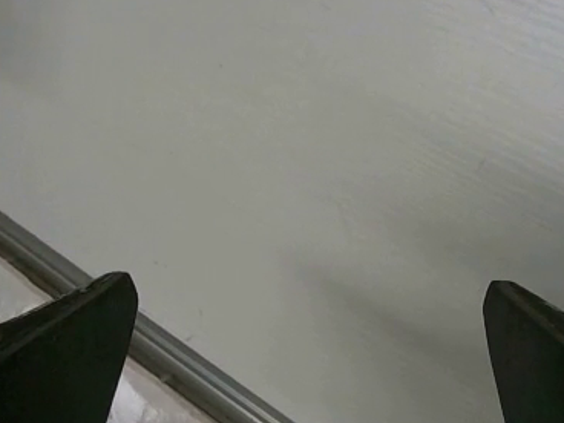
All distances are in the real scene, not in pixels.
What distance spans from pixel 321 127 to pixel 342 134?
0.01m

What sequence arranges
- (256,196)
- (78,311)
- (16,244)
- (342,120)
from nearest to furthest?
(78,311) → (342,120) → (256,196) → (16,244)

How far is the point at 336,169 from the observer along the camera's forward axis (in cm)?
26.9

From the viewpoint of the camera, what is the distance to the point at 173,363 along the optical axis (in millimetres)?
354

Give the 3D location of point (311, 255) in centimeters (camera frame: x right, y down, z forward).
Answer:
(1.5, 2.1, 28.5)

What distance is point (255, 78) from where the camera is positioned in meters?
0.28

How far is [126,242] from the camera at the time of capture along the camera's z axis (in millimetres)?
352

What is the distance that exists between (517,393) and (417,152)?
13.9cm

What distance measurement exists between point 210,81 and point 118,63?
2.41 inches

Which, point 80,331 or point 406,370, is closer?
point 80,331

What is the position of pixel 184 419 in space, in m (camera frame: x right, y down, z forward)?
(-0.056, 0.120, 0.349)

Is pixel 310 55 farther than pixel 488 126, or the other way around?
pixel 310 55

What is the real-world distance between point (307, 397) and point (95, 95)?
199 millimetres

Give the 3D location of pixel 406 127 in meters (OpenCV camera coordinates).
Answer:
(0.052, -0.035, 0.247)

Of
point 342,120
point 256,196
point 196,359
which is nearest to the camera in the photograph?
point 342,120

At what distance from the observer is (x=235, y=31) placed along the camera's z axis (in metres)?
0.28

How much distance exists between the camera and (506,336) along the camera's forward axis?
131 millimetres

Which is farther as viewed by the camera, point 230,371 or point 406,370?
point 230,371

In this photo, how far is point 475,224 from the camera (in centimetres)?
23.9

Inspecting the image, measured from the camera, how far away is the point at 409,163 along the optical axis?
24.9 centimetres

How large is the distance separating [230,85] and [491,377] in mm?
179

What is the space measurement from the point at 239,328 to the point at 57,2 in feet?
0.67

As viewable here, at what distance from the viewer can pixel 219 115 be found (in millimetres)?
298
